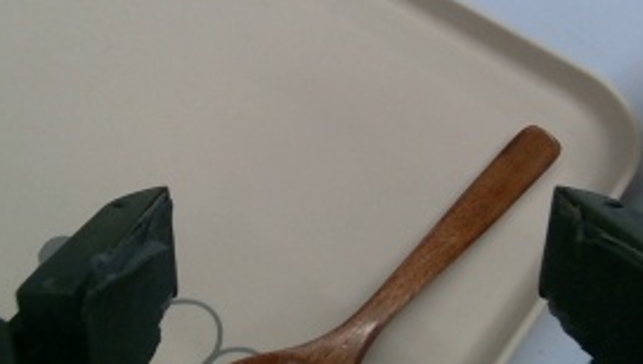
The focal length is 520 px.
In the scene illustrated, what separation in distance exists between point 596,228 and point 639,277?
1.2cm

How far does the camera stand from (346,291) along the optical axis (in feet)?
0.529

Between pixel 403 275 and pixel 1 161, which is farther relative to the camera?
pixel 1 161

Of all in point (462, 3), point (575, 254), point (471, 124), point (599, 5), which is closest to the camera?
point (575, 254)

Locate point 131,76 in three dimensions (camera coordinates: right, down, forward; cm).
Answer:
(-7.7, -4.3, 20.9)

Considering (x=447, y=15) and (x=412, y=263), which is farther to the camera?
(x=447, y=15)

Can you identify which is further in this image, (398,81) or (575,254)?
(398,81)

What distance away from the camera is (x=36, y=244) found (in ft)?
0.550

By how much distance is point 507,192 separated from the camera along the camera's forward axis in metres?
0.176

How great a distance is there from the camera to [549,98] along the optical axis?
206mm

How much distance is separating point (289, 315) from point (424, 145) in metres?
0.081

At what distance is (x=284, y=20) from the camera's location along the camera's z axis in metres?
0.228

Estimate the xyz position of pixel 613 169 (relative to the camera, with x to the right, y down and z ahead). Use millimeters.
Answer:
(104, -5, 183)

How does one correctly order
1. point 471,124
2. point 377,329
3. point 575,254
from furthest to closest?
point 471,124 → point 377,329 → point 575,254

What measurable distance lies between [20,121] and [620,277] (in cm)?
20.2

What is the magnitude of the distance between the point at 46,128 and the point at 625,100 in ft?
0.717

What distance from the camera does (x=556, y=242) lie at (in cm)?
9.0

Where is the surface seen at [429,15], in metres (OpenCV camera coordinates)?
(0.048, -0.074, 0.228)

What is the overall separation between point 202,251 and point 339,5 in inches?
5.15

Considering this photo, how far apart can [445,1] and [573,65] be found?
59mm

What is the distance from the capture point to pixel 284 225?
0.570ft

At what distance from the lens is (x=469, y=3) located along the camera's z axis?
9.52 inches

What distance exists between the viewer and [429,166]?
0.188 metres
